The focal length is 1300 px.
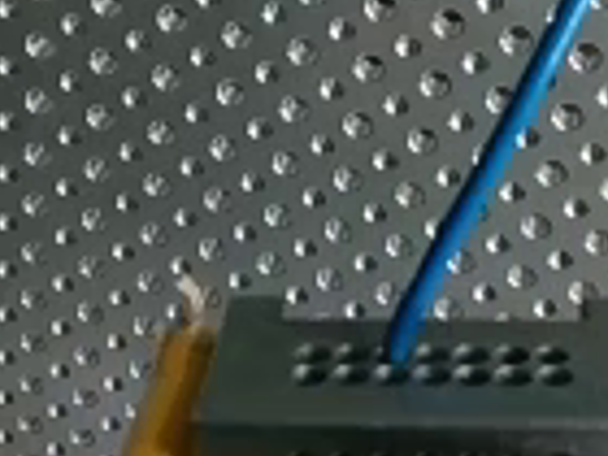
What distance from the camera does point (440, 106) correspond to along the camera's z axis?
384 mm

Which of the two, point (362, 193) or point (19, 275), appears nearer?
point (362, 193)

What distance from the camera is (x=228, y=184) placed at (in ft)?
1.372

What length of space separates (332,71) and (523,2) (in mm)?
62

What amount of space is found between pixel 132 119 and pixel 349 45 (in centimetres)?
7.6

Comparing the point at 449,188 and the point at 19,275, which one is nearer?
the point at 449,188

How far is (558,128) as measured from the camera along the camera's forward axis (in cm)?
37.9

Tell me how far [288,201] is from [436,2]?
8.7 centimetres

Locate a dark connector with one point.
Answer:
(432,393)

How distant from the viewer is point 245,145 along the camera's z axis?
16.07 inches

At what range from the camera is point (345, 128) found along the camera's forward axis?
0.397m

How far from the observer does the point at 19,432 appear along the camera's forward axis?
504 mm

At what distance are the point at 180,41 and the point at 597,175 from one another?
5.16 inches

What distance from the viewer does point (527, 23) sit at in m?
0.363

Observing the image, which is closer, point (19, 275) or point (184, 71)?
point (184, 71)

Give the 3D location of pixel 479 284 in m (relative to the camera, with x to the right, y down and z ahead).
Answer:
(0.057, 0.018, 0.420)

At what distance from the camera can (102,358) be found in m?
0.474

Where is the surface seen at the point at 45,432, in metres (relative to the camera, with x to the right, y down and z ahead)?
(-0.096, 0.076, 0.501)
